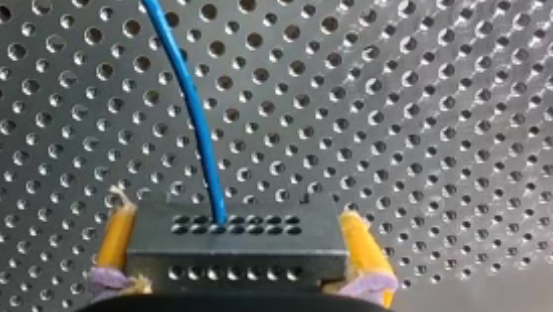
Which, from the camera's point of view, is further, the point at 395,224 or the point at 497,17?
the point at 395,224

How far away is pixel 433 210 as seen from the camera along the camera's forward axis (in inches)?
15.18

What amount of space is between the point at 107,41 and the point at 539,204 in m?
0.280

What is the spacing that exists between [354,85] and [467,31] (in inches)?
2.49

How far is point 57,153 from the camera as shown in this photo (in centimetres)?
33.2

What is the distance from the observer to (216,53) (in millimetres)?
314

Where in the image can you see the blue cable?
(173, 53)

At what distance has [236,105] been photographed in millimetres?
329

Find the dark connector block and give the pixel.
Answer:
[234, 244]

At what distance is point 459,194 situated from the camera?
38.1cm

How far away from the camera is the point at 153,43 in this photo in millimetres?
308

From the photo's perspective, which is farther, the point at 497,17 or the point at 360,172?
the point at 360,172

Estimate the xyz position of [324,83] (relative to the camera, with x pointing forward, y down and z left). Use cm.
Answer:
(32.7, -3.9, -2.6)

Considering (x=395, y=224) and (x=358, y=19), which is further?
(x=395, y=224)

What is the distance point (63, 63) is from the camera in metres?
0.300

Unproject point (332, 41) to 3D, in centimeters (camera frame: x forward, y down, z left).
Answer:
(31.4, -5.9, -2.9)

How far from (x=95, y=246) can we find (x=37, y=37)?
13.7 cm

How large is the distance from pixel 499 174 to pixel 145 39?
0.738 feet

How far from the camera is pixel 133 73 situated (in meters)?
0.312
